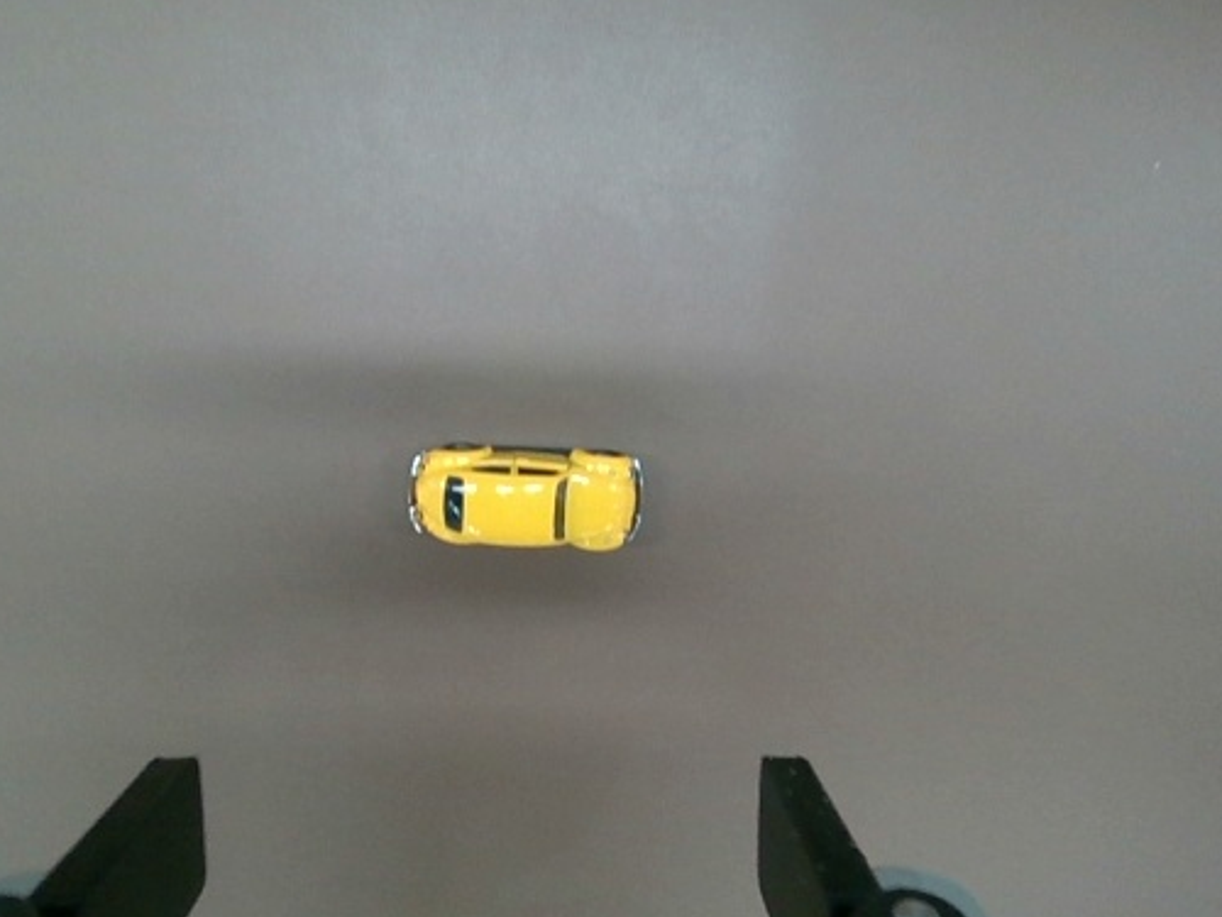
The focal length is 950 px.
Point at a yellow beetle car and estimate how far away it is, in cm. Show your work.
Position in the image: (499, 495)
Endpoints: (412, 491), (639, 503)
Apparent size = √((639 - 412)² + (503 - 491)²) = 227 px
Actual size ≈ 10.8 cm
Distance from the camera = focal length · actual size / apparent size = 950 · 10.8 / 227 = 45.2 cm
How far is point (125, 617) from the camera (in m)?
0.47
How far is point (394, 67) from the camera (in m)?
0.43
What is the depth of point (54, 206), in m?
0.44
